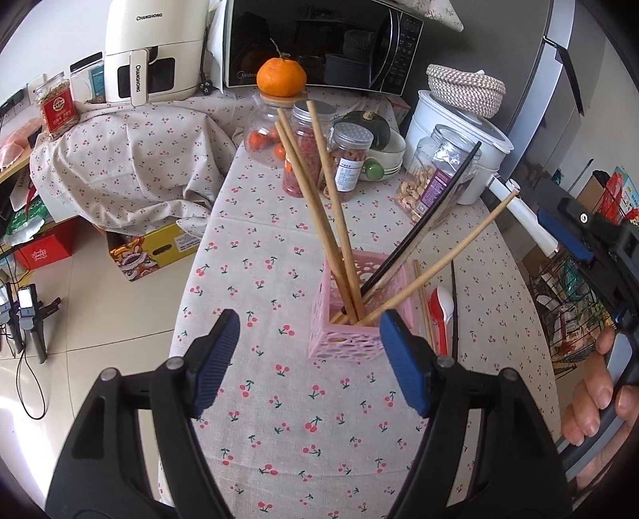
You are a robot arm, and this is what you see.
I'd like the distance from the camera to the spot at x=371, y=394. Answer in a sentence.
The spot at x=371, y=394 sits 221 millimetres from the camera.
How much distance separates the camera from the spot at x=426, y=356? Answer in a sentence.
The spot at x=426, y=356 lies at roughly 78 millimetres from the camera.
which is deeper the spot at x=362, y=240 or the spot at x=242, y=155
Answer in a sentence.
When the spot at x=362, y=240 and the spot at x=242, y=155 are compared by camera distance, the farther is the spot at x=242, y=155.
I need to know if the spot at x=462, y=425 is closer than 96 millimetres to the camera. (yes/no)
yes
